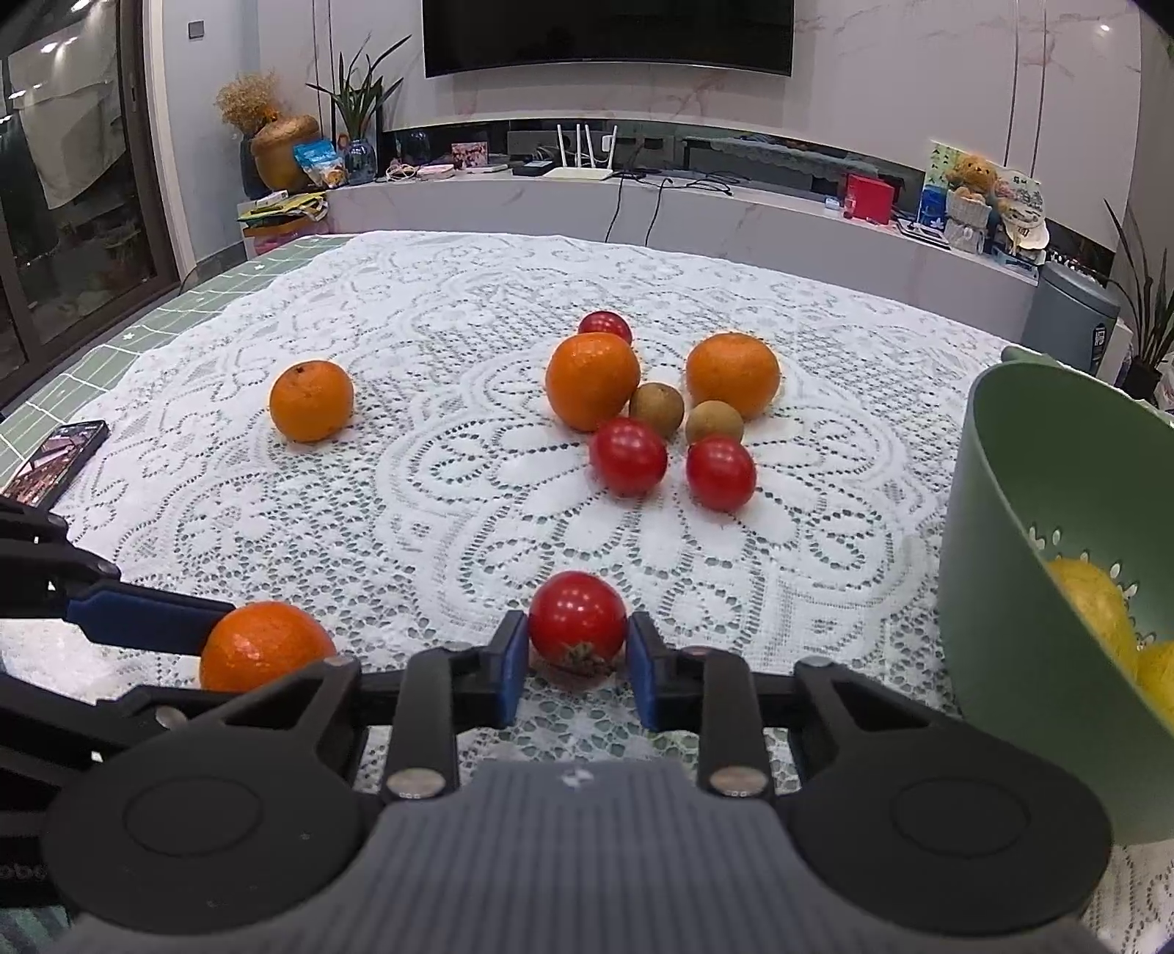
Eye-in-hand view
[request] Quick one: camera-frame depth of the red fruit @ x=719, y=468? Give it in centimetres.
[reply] The camera depth at the red fruit @ x=719, y=468 is 20.9 cm.
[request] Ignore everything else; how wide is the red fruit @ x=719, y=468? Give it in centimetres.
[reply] The true width of the red fruit @ x=719, y=468 is 2.8 cm.
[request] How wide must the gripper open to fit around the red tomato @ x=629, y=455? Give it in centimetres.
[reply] The physical width of the red tomato @ x=629, y=455 comes out to 3.3 cm.
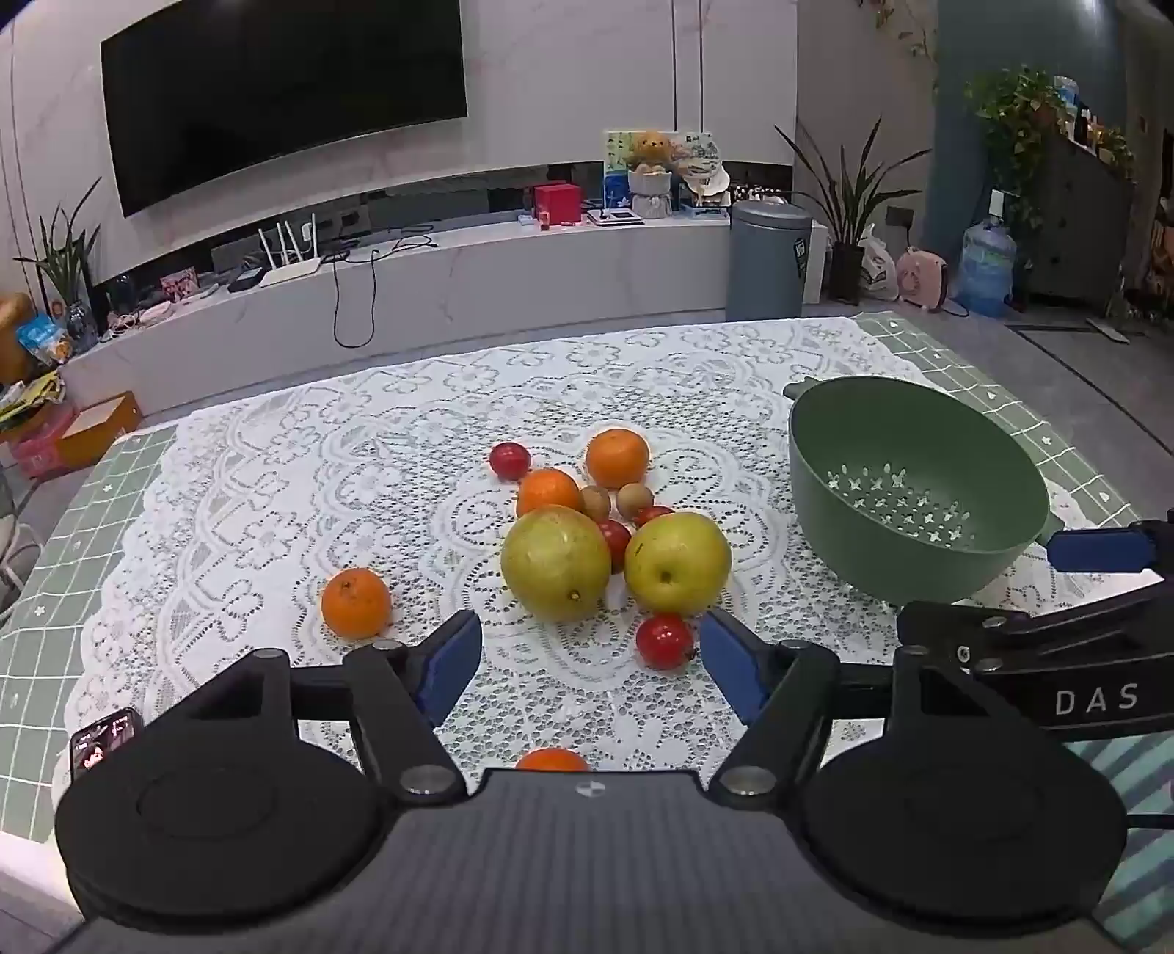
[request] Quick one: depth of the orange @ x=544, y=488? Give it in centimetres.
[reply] The camera depth at the orange @ x=544, y=488 is 35.9 cm.
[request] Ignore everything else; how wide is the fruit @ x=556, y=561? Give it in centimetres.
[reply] The true width of the fruit @ x=556, y=561 is 6.1 cm.
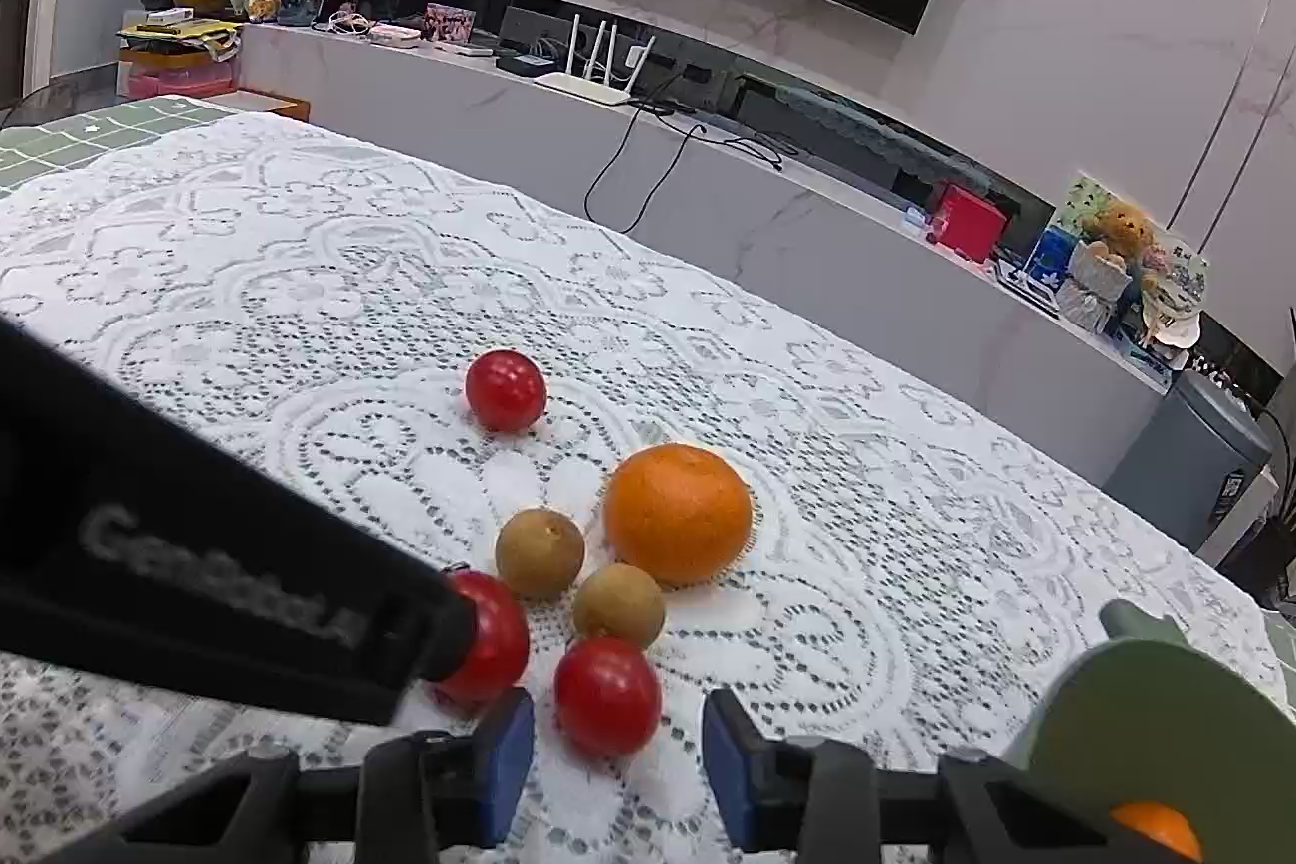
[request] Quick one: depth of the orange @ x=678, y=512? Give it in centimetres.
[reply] The camera depth at the orange @ x=678, y=512 is 22.5 cm.
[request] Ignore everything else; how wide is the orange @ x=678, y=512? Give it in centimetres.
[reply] The true width of the orange @ x=678, y=512 is 4.6 cm.
